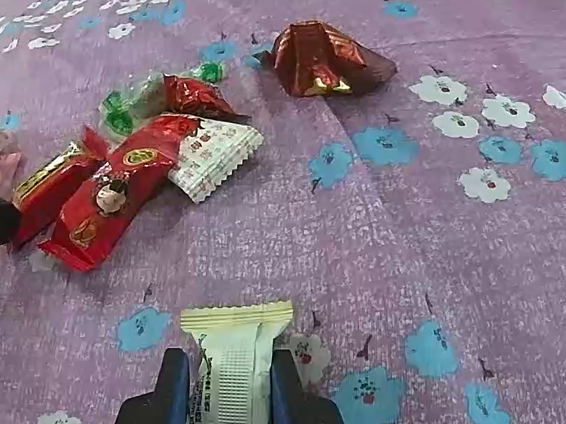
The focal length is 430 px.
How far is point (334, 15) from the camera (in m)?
0.228
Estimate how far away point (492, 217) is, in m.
0.137
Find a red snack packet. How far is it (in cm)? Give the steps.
Position in the image: (107, 201)
Endpoints: (98, 169), (143, 203)
Apparent size = sqrt((143 - 98)^2 + (203 - 169)^2) = 56 px
True size: about 2.3 cm
Depth = focal length * true size / apparent size = 430 * 2.3 / 56 = 17.7 cm
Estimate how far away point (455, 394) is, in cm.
10.0
